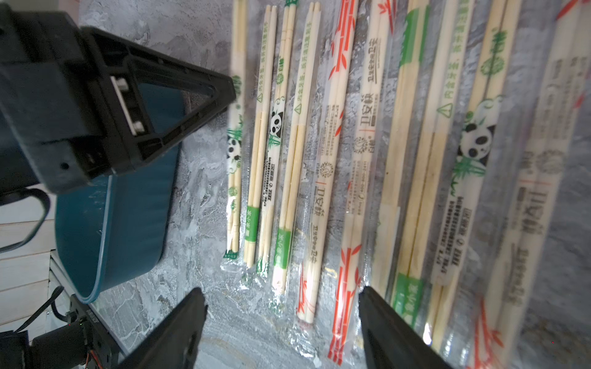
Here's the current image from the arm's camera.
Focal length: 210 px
Q: Looking at the image, is the shallow dark teal plastic tray at (x=111, y=217) situated on the gripper's left or right?
A: left
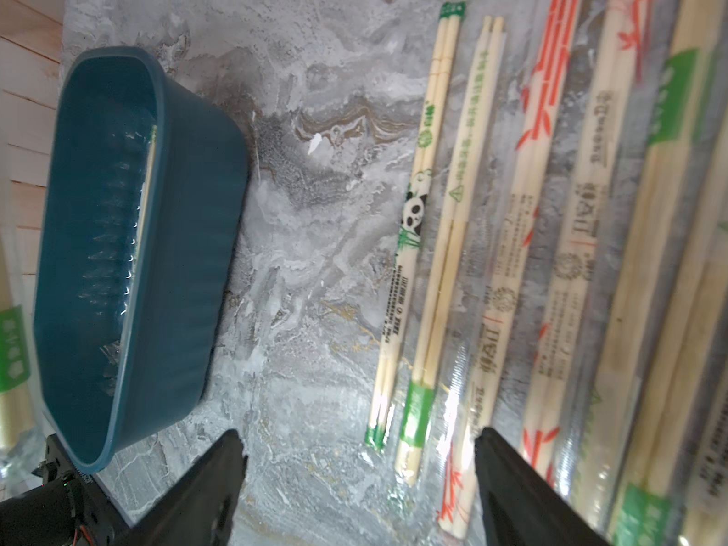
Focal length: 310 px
Q: Looking at the image, is the panda at (x=414, y=205) situated on the gripper's left or right?
A: right
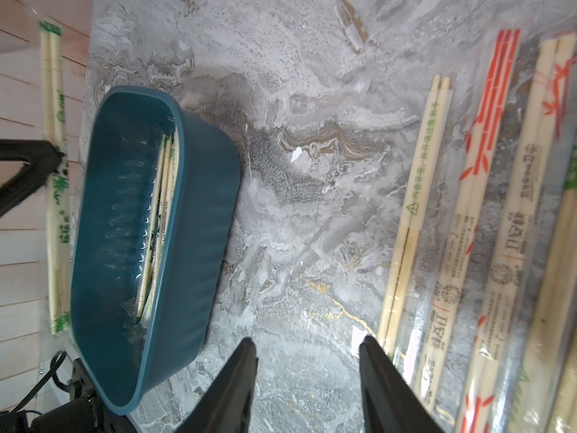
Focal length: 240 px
Q: Looking at the image, is the shallow dark teal plastic tray at (x=140, y=113) situated on the gripper's left or right?
A: left
